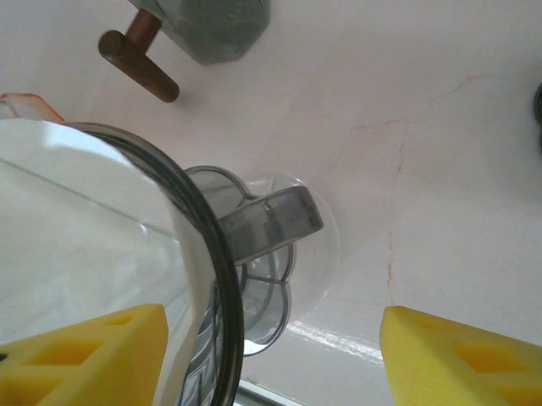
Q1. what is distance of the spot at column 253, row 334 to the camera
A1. ~15.1 centimetres

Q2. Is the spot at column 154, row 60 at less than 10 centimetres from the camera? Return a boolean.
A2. false

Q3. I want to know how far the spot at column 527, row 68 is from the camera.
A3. ~21.7 centimetres

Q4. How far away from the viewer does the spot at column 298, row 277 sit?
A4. ~26.1 centimetres

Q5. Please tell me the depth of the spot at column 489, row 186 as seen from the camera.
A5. ~22.2 centimetres

